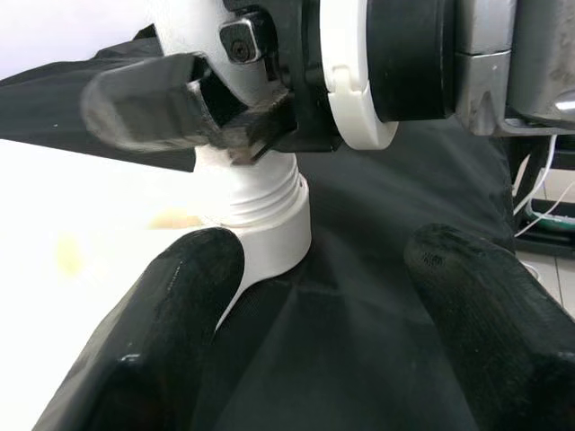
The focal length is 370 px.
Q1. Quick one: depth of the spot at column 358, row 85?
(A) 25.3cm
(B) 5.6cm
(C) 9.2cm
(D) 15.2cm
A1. C

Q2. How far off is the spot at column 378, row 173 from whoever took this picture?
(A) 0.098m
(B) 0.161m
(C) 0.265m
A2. C

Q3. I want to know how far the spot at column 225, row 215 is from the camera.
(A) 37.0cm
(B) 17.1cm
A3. B

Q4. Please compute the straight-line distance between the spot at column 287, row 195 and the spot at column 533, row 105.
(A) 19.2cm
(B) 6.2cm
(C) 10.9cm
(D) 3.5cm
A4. C

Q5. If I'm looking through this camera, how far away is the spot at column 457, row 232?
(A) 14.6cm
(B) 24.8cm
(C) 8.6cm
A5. C

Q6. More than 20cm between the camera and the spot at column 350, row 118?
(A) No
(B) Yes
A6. A

